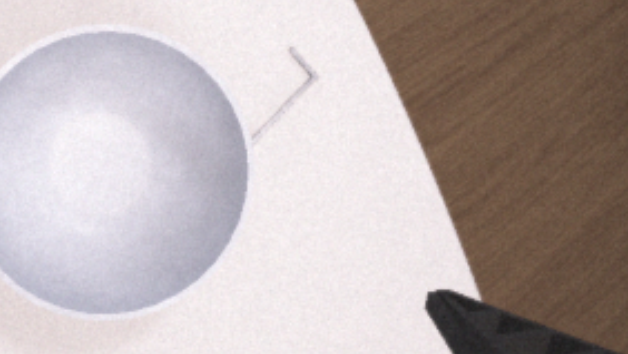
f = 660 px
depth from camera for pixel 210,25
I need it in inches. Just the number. 12.9
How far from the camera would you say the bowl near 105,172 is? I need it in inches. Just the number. 12.3
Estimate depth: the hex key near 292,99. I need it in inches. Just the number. 13.6
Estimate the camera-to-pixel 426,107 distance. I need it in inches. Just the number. 48.1
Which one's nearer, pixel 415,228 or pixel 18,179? pixel 18,179
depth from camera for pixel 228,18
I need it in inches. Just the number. 13.0
